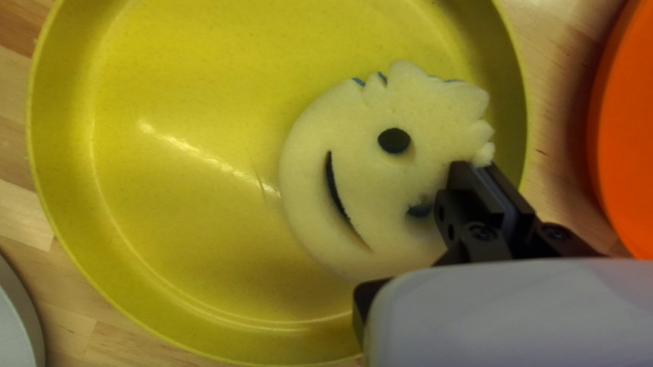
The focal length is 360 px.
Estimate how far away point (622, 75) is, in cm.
19.4
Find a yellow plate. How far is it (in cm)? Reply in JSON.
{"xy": [177, 203], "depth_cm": 20.7}
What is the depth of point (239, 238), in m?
0.22
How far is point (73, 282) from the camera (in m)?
0.22
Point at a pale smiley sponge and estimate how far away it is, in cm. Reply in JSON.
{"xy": [368, 176], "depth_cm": 16.7}
